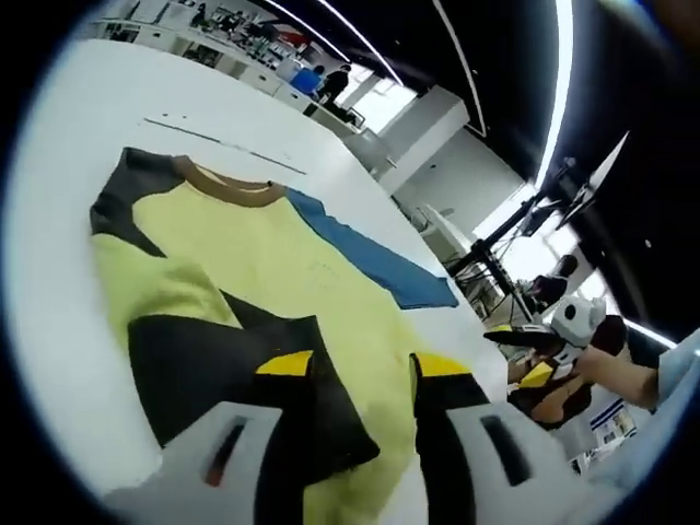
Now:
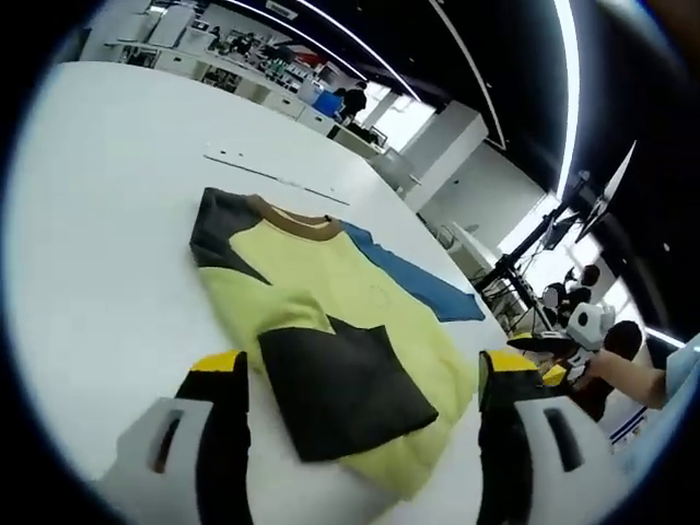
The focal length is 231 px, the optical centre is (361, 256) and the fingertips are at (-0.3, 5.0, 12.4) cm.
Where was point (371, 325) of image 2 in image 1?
[298, 314]
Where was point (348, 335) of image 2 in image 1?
[261, 328]
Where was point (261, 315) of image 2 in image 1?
[134, 296]
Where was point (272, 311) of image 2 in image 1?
[146, 291]
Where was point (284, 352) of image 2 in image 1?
[152, 349]
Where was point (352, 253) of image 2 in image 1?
[294, 223]
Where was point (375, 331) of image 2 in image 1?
[302, 324]
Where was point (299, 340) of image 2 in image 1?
[174, 334]
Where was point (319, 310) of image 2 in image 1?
[213, 291]
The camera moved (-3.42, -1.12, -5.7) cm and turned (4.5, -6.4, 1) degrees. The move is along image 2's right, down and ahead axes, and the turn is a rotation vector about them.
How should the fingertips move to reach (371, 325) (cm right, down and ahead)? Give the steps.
Same point in image 1: (298, 314)
Lens distortion: small
With the camera's turn undone = (298, 314) rotated by (-4.5, 6.4, -1) degrees = (325, 333)
Parallax in x = 325 − 371 = -46 px
Pixels from centre = 325 − 361 = -36 px
Depth = (focal length × move right − pixels from centre × move ahead) / parallax = (231 × (-3.42) − (-36) × (-5.7)) / (-46) = (-790.02 − 205.2) / (-46) = -995.22 / (-46) = 21.6 cm
Right of the camera ≈ 1.0 cm
Down from the camera ≈ 6.6 cm
From the fingertips = (right, down, depth) − fingertips = (1.0, 6.6, 21.6) − (-0.3, 5.0, 12.4) = (1.3, 1.6, 9.2) cm
Between the fingers? no
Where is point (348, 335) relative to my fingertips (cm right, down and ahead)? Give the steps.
Same point in image 1: (261, 328)
Lens distortion: too large to triangulate
Depth by eye ≈ 17.9 cm
Right of the camera ≈ -1.0 cm
Down from the camera ≈ 6.3 cm
From the fingertips = (right, down, depth) − fingertips = (-1.0, 6.3, 17.9) − (-0.3, 5.0, 12.4) = (-0.7, 1.3, 5.5) cm
Between the fingers? no
